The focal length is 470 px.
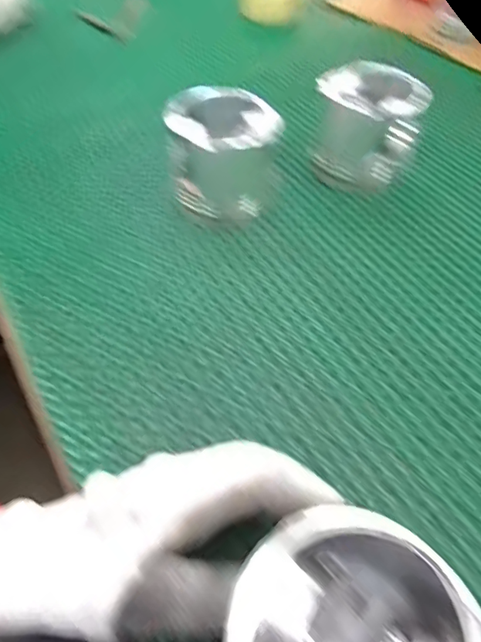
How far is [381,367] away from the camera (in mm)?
348

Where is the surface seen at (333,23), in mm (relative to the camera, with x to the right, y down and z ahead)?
(143, -456, 722)

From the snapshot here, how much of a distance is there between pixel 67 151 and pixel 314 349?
352 mm

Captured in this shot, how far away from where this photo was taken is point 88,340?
35.9 centimetres

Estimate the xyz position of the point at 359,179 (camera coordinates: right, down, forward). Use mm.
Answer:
(121, -144, 477)

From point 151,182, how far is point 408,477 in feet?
1.149

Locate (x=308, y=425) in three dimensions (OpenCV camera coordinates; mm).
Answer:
(46, 71, 320)

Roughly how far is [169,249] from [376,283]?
183mm

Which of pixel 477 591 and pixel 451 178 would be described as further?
pixel 451 178

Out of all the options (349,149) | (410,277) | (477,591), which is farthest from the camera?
(349,149)

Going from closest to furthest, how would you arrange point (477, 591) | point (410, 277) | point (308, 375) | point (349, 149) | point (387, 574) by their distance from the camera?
point (387, 574) < point (477, 591) < point (308, 375) < point (410, 277) < point (349, 149)

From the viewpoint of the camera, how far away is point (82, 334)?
1.190ft

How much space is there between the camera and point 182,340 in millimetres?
362

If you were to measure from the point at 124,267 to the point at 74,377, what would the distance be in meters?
0.111

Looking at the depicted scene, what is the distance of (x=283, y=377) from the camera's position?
1.118ft

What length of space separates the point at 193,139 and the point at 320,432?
25.0cm

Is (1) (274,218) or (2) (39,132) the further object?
(2) (39,132)

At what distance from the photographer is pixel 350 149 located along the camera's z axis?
478 millimetres

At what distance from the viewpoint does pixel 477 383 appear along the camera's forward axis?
0.338 m

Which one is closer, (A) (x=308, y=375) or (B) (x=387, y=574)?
(B) (x=387, y=574)

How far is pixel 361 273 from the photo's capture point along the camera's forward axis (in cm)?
41.0

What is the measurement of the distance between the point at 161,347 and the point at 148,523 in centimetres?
17.2

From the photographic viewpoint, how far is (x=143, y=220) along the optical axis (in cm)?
44.7
